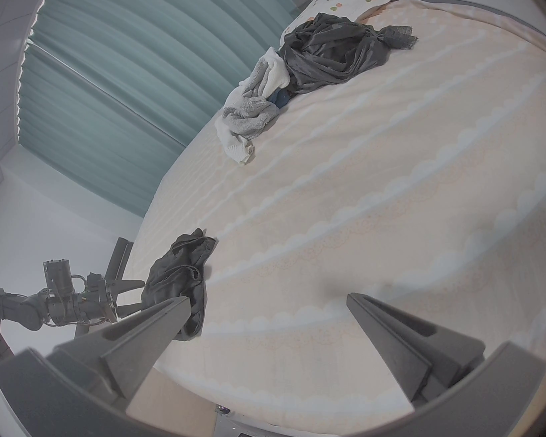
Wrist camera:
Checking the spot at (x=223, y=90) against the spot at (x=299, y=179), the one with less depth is the spot at (x=299, y=179).
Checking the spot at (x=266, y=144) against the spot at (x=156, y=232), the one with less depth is the spot at (x=266, y=144).
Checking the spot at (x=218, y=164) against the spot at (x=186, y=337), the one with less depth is the spot at (x=186, y=337).
